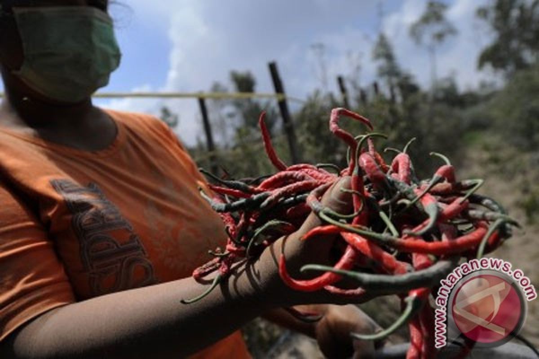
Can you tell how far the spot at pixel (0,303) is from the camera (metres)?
Around 0.826 metres.
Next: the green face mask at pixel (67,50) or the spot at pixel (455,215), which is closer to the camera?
The spot at pixel (455,215).
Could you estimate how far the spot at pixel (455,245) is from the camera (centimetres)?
Around 64.4 centimetres.
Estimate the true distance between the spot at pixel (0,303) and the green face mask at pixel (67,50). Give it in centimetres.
Around 47.3 centimetres.
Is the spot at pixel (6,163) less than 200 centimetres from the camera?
Yes.
